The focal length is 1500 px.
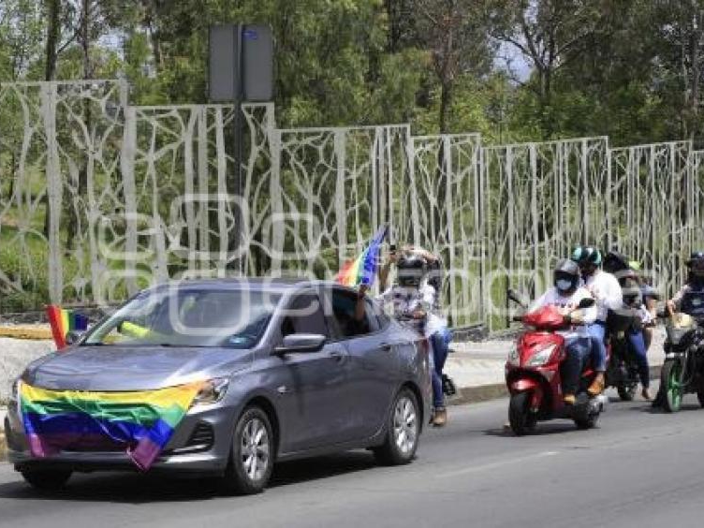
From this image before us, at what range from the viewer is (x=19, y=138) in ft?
82.1

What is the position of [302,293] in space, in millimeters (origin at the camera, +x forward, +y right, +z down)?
(11964, -393, 236)

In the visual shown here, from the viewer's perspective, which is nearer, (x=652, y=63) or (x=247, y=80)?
(x=247, y=80)

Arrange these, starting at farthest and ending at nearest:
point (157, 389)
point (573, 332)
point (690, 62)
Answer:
1. point (690, 62)
2. point (573, 332)
3. point (157, 389)

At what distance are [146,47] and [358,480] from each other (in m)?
27.8

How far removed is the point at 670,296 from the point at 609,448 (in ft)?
67.7

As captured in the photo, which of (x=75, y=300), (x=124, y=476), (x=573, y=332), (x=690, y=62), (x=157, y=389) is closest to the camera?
(x=157, y=389)

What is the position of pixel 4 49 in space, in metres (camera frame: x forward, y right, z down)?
(47.39, -11.00, -6.80)

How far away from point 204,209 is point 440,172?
4256 millimetres

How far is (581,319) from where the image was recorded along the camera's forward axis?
49.8 feet

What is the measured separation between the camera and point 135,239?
22.1m

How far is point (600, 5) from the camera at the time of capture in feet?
153

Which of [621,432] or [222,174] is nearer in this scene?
[621,432]

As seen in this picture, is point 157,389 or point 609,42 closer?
point 157,389

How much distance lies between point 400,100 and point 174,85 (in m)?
5.02

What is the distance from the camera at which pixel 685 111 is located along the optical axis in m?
42.7

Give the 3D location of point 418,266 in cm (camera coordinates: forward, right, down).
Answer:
(1604, 72, 3)

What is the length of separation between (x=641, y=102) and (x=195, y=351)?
3751 centimetres

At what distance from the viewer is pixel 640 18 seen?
139 ft

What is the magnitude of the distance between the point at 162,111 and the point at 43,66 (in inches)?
819

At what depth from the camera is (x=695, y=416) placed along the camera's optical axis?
1750cm

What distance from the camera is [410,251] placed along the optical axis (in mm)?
16074

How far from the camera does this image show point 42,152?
23.0m
